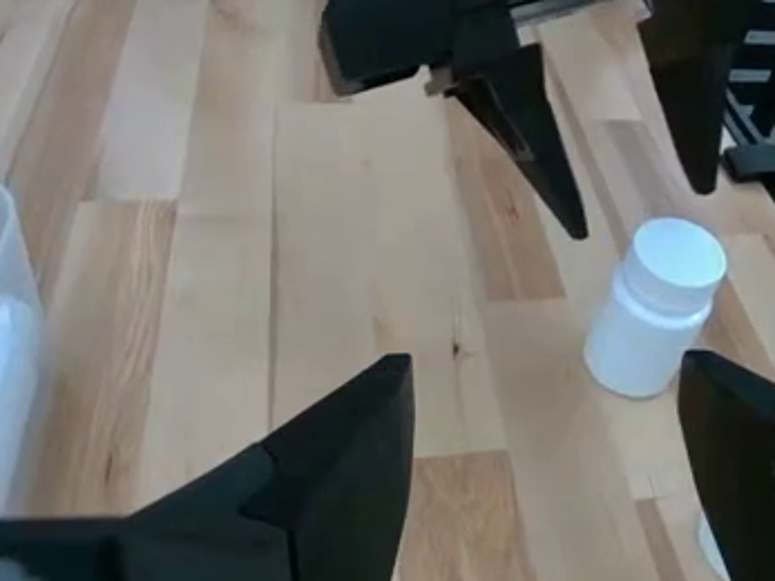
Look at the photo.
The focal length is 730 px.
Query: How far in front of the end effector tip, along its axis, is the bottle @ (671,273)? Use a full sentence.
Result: Moving straight along its axis, the tool tip reaches the level of the bottle @ (671,273) after 0.145 m.
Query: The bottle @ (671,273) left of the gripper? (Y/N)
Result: N
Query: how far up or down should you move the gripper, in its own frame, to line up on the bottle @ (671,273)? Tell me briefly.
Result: Move 0.038 m down.
